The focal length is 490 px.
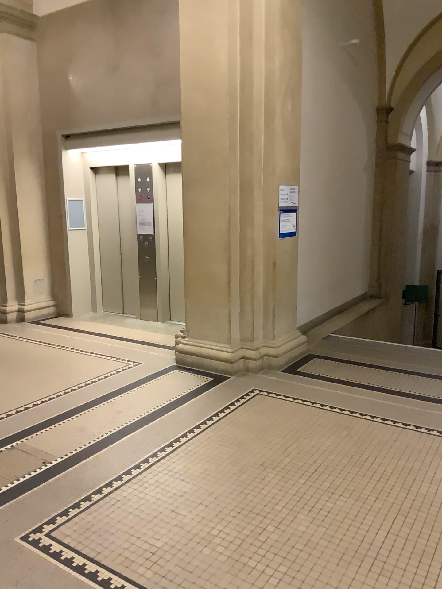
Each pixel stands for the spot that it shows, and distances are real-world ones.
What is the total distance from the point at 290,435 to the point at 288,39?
3.64 m

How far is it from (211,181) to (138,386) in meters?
2.02

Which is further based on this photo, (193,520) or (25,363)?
(25,363)

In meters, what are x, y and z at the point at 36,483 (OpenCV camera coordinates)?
(-1.08, 1.15, 2.87)

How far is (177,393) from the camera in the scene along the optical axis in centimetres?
427

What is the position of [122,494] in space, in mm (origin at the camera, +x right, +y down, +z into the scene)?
(-553, 1166, 2758)

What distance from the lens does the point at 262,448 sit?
10.7 feet

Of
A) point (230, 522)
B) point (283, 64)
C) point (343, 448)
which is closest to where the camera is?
point (230, 522)

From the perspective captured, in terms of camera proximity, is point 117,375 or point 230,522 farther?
point 117,375

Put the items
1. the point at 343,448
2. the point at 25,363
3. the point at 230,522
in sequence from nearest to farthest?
the point at 230,522
the point at 343,448
the point at 25,363

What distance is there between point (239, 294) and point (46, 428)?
2138 mm

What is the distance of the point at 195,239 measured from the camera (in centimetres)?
483

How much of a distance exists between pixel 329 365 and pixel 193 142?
8.40ft

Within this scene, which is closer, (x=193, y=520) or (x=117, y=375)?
(x=193, y=520)

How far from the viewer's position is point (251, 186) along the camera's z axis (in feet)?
15.4

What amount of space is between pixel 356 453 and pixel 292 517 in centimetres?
83

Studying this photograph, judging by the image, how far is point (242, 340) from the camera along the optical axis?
16.0 feet

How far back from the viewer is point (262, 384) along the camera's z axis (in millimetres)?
4445

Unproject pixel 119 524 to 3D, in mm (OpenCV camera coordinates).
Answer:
(-513, 1211, 2502)

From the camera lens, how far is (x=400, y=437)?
11.1 feet

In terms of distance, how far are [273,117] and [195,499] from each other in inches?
137

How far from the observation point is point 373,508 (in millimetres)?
2602

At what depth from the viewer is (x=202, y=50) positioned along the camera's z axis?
4484 mm
